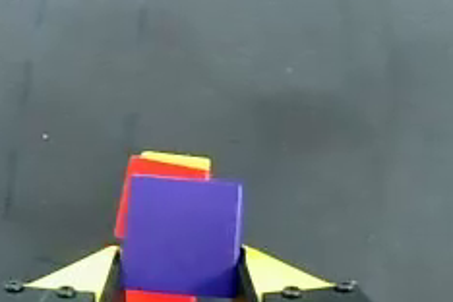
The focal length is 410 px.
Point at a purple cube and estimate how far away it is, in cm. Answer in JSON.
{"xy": [182, 235], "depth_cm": 10.0}
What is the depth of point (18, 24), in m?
0.318
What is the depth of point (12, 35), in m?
0.314
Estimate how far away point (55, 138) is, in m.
0.279
